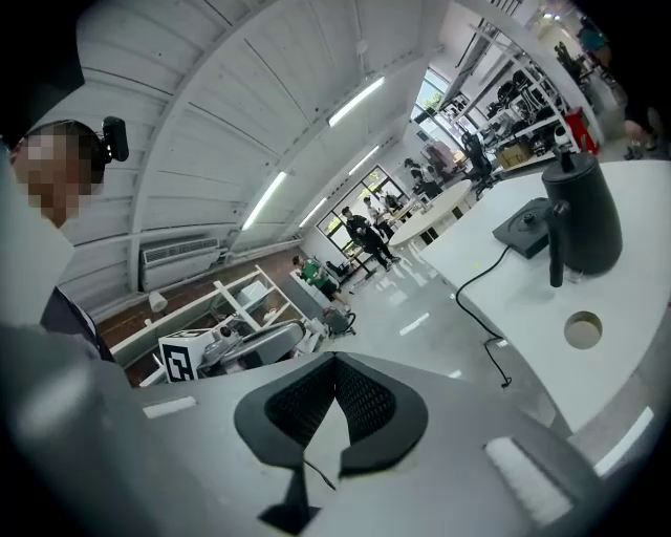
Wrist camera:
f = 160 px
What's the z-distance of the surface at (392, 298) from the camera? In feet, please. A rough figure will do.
8

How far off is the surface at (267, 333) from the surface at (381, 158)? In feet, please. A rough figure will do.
20

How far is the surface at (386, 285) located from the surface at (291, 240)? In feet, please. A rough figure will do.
12

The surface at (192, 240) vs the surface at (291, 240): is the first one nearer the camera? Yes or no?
yes

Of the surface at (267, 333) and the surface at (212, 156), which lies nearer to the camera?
surface at (267, 333)

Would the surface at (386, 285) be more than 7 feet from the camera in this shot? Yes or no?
yes

